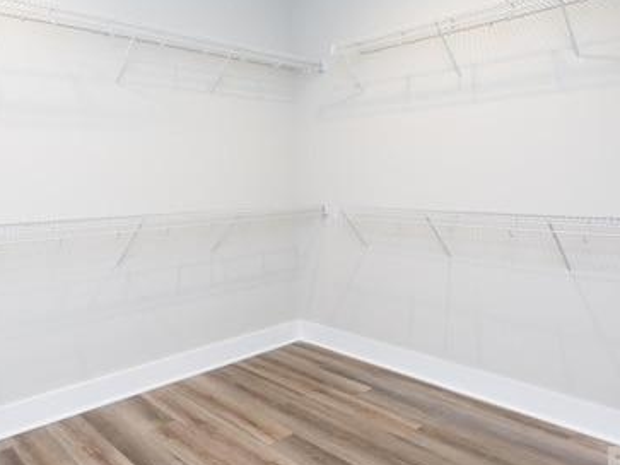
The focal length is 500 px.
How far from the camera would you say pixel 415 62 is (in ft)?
9.48

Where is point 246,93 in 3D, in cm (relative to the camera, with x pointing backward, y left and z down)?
(-319, 42, -92)

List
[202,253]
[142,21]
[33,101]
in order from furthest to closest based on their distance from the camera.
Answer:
[202,253] → [142,21] → [33,101]

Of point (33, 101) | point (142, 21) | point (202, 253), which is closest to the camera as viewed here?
point (33, 101)

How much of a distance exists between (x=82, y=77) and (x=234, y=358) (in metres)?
1.91

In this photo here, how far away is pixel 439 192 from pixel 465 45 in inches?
31.2

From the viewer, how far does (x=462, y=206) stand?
2.79m

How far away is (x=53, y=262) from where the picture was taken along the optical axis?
2.30 m

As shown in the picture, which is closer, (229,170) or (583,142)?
(583,142)

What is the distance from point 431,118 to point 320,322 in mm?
1541

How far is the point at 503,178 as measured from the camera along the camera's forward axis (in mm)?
2637

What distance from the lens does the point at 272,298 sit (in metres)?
3.48

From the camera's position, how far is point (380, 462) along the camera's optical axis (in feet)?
7.10

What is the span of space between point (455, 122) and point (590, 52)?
662mm

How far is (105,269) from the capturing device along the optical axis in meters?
2.52

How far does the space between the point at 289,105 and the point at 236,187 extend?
77 centimetres

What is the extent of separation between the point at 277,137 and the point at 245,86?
0.44 m

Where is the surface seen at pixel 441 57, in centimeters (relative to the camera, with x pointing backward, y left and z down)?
(-279, -70, -97)

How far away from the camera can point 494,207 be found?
2.68m

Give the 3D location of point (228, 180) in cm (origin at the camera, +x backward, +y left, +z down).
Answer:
(-311, 53, -33)

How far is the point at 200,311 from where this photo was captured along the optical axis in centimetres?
302

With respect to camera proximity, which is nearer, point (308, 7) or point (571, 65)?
point (571, 65)

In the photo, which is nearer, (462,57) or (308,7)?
(462,57)
